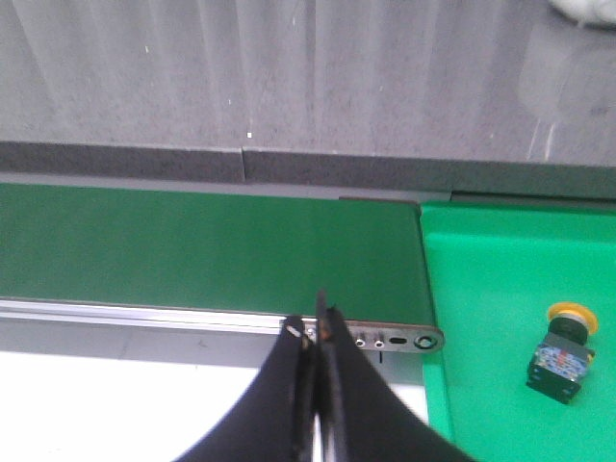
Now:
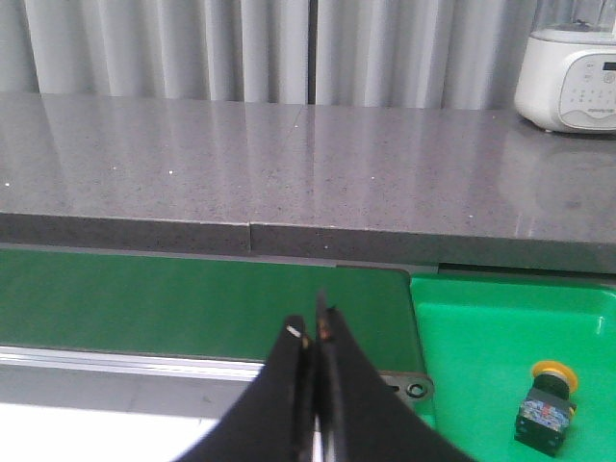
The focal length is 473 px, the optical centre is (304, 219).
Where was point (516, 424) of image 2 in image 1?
[529, 371]
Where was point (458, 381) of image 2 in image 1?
[468, 320]
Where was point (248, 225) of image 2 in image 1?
[241, 152]
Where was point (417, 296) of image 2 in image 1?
[427, 228]
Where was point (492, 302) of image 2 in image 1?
[507, 231]
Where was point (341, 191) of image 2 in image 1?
[345, 106]
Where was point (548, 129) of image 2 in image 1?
[580, 22]
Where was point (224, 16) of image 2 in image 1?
out of view
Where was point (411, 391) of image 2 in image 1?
[420, 343]
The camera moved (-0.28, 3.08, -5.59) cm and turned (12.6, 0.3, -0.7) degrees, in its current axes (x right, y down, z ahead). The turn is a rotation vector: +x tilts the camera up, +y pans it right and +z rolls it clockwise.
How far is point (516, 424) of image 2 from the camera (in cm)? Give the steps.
Same point in image 1: (529, 371)
Lens distortion: small
Corrected for the turn = (529, 371) rotated by (-12.6, -0.3, 0.7) degrees = (547, 499)
Disparity in y = 499 - 424 = 75 px
Pixels from centre = 499 - 219 = 280 px
Depth = (focal length · move down - pixels from centre · move ahead) / disparity = (473 · 3.08 - 280 · (-5.59)) / 75 = (1456.84 - (-1565.2)) / 75 = 3022.04 / 75 = 40.3 cm
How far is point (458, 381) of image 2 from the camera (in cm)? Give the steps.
Same point in image 1: (468, 320)
Lens distortion: small
Corrected for the turn = (468, 320) rotated by (-12.6, -0.3, 0.7) degrees = (476, 438)
Disparity in y = 438 - 381 = 57 px
Pixels from centre = 438 - 219 = 219 px
Depth = (focal length · move down - pixels from centre · move ahead) / disparity = (473 · 3.08 - 219 · (-5.59)) / 57 = (1456.84 - (-1224.21)) / 57 = 2681.05 / 57 = 47.0 cm
